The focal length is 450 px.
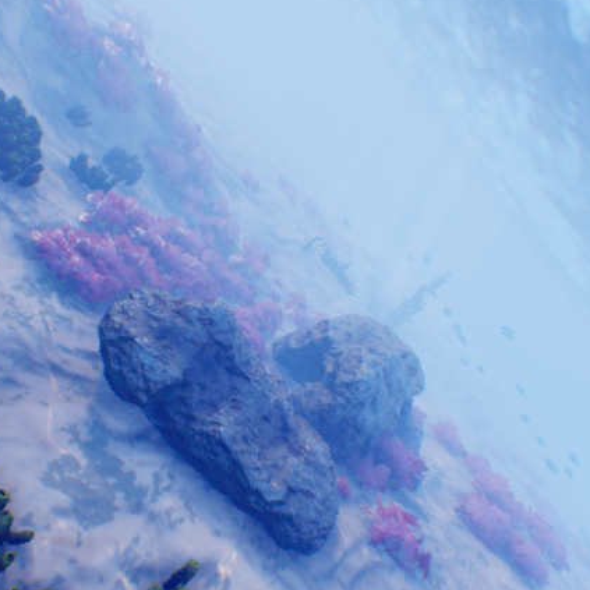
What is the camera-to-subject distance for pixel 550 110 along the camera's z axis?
83.1ft

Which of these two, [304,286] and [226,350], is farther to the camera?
[304,286]

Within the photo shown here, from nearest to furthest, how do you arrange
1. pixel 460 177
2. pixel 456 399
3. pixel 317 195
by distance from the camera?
pixel 456 399, pixel 317 195, pixel 460 177

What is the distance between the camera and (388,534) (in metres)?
8.07

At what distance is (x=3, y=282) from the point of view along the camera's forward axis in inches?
259

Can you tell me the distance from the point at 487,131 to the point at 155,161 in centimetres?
3152

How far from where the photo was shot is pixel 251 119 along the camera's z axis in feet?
126

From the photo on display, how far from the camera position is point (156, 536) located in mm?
5432

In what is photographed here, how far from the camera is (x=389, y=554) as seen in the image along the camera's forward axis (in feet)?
26.1

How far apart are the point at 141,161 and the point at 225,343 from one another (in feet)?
33.9

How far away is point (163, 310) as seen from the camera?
7.10 meters

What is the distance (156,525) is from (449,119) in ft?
162

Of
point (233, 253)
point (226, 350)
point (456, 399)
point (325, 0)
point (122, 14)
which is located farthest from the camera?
point (325, 0)

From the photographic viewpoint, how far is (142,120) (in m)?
15.7

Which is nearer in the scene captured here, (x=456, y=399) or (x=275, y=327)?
(x=275, y=327)

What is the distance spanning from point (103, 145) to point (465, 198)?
76.4m

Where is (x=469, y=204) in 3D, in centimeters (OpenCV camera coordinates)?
(2889, -1461, 8161)

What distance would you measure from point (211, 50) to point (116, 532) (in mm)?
50258

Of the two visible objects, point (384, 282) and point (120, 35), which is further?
point (384, 282)

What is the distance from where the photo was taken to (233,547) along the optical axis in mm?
6036

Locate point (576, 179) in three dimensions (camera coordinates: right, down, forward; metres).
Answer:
(16.04, -6.40, 28.74)

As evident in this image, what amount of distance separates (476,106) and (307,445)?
35.6 meters

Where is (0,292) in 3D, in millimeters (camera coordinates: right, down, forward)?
(-4497, -32, 6411)
